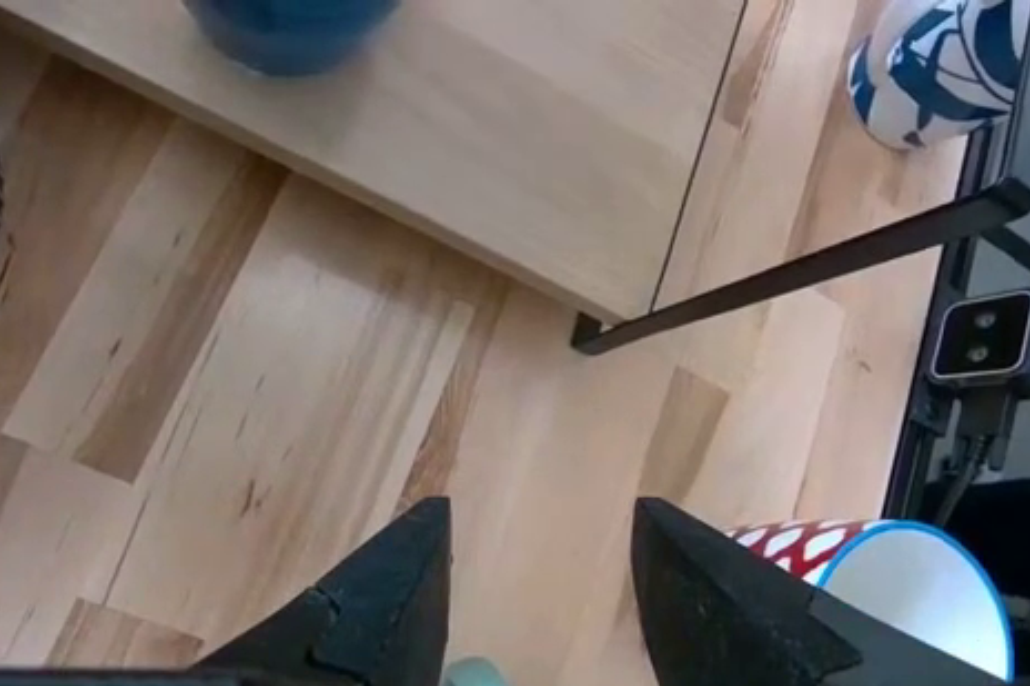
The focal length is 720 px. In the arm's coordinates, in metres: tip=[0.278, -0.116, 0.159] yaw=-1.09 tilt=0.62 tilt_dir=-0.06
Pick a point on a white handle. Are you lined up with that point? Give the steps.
White handle: pixel (877, 47)
Where the gripper would land if lowered straight down: (359, 531)
Error right in the picture ≈ 0.246 m
Error up in the picture ≈ 0.235 m
Picture right, in the arm's axes = (cos(yaw), sin(yaw)) = (cos(-1.09), sin(-1.09)) = (0.462, -0.887)
Picture up, in the arm's axes = (-sin(yaw), cos(yaw)) = (0.887, 0.462)
Move = error right · picture right + error up · picture up = 0.246 · (0.462, -0.887) + 0.235 · (0.887, 0.462) = (0.322, -0.110) m
Target = tip + move = (0.278, -0.116) + (0.322, -0.110) = (0.600, -0.226) m
Distance to move = √(0.322² + (-0.110)²) = 0.340 m
Lined up (within 0.02 m)? 0.340 ≥ 0.02, so no
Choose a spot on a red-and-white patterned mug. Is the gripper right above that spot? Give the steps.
Red-and-white patterned mug: pixel (889, 565)
Where the gripper would land if lowered straight down: (359, 531)
Error right in the picture ≈ 0.157 m
Error up in the picture ≈ -0.012 m
Picture right, in the arm's axes = (cos(yaw), sin(yaw)) = (cos(-1.09), sin(-1.09)) = (0.462, -0.887)
Picture up, in the arm's axes = (-sin(yaw), cos(yaw)) = (0.887, 0.462)
Move = error right · picture right + error up · picture up = 0.157 · (0.462, -0.887) + (-0.012) · (0.887, 0.462) = (0.062, -0.145) m
Target = tip + move = (0.278, -0.116) + (0.062, -0.145) = (0.340, -0.261) m
Distance to move = √(0.062² + (-0.145)²) = 0.158 m
Lined up (within 0.02 m)? 0.158 ≥ 0.02, so no
